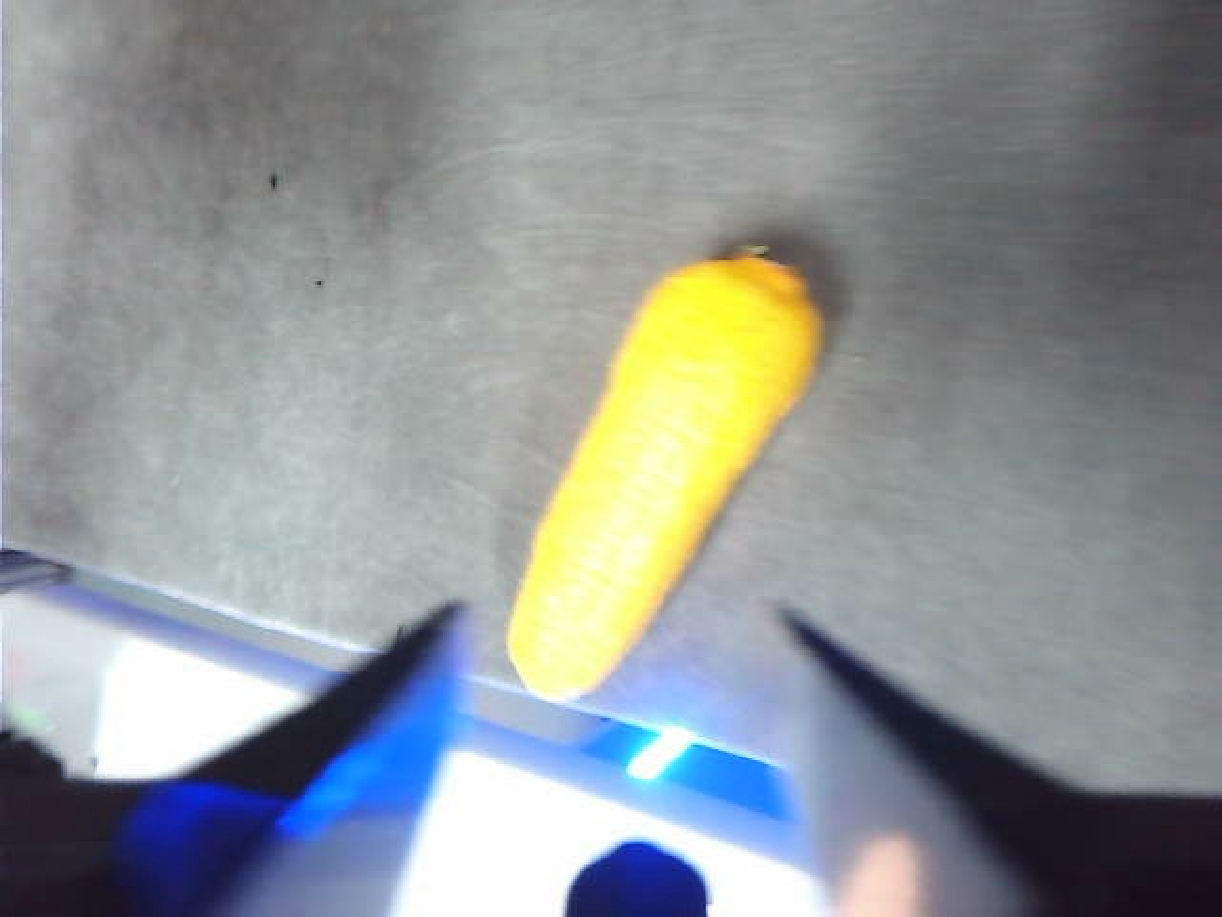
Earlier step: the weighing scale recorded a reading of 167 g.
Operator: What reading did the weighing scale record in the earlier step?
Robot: It recorded 167 g.
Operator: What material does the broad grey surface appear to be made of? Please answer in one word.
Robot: Metal
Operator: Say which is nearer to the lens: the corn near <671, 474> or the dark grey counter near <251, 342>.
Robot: Should be the corn.
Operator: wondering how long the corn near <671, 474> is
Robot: Somewhere around 5.3 in.
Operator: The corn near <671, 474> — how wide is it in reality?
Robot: It's about 1.7 in across.
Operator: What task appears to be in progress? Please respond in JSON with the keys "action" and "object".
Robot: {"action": "pick up", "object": "yellow corn cob"}
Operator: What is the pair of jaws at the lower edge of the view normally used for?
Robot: The jaws are normally used for grasping and holding objects.
